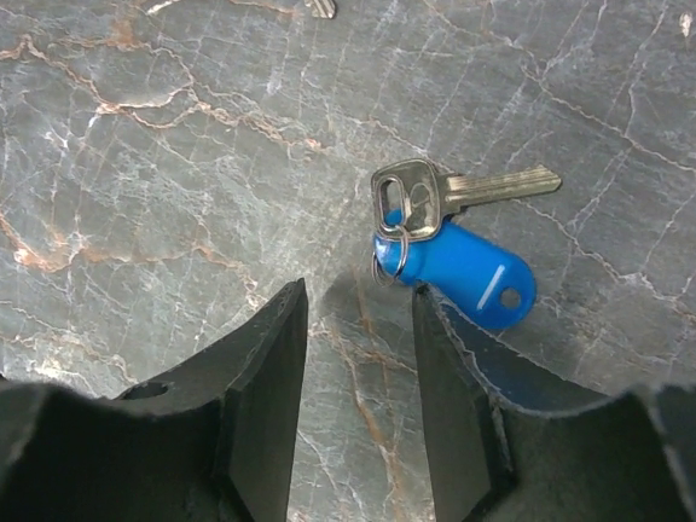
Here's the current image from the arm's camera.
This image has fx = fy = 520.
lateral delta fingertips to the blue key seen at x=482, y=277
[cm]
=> 3.4 to the right
